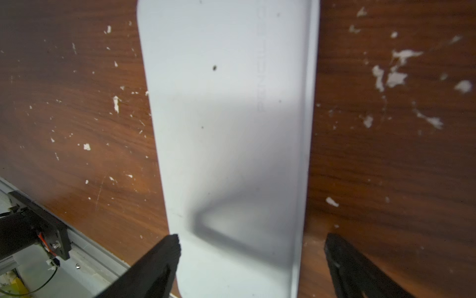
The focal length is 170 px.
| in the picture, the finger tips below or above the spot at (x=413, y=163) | below |
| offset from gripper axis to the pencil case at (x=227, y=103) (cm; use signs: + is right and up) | [-0.9, 6.8] |
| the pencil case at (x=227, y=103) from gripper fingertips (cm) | 7.4 |
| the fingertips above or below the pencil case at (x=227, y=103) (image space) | below |
